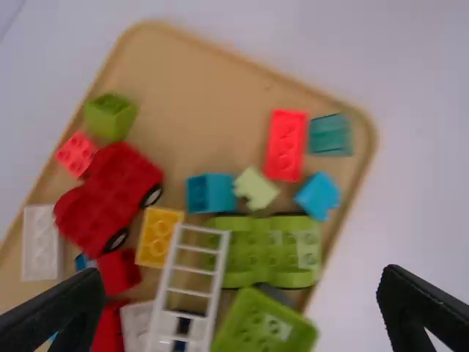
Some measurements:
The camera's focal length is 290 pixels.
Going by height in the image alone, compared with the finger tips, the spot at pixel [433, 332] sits lower.
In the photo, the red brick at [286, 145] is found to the right of the gripper.
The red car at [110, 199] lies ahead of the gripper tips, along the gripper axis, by 13.9 cm.
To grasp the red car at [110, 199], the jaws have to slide left.
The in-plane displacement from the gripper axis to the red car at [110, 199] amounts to 11.1 cm left and 4.9 cm down.
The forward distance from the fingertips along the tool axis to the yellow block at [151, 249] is 11.6 cm.
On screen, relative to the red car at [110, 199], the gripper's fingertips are lower.
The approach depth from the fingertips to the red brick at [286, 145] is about 16.9 cm.
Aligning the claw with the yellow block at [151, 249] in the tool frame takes 7.4 cm left and 8.3 cm down.
